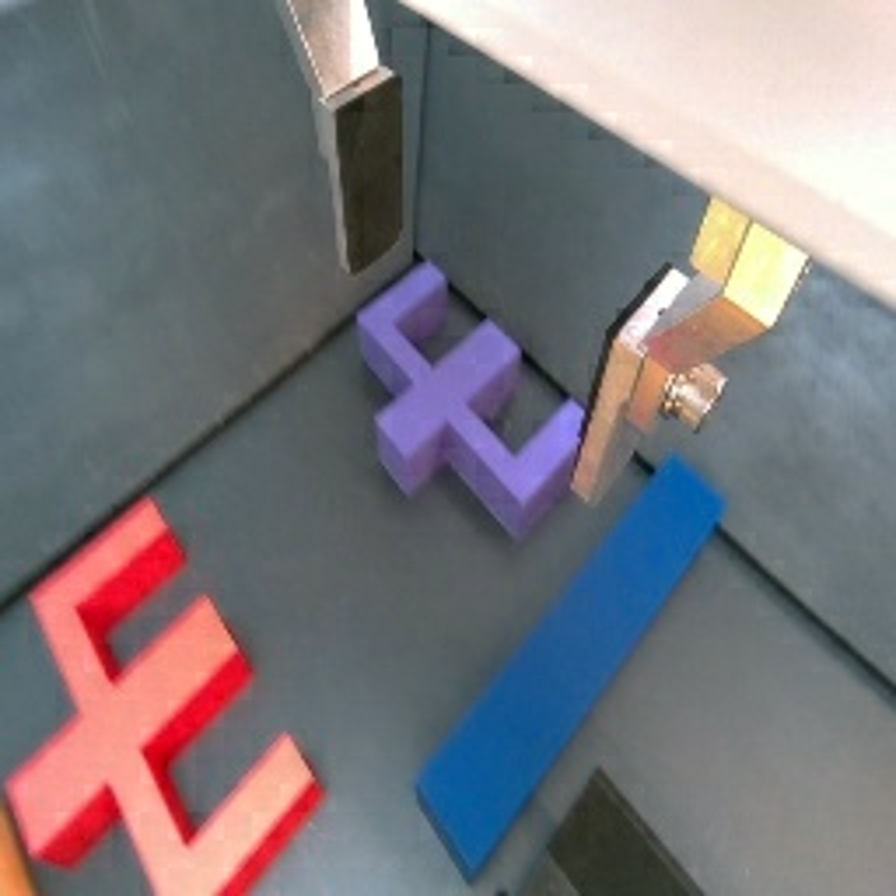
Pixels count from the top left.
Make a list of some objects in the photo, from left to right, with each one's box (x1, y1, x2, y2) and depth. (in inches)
red plastic block: [7, 500, 322, 896]; 9.7 in
purple plastic block: [357, 262, 581, 539]; 13.3 in
blue rectangular block: [416, 458, 724, 878]; 9.4 in

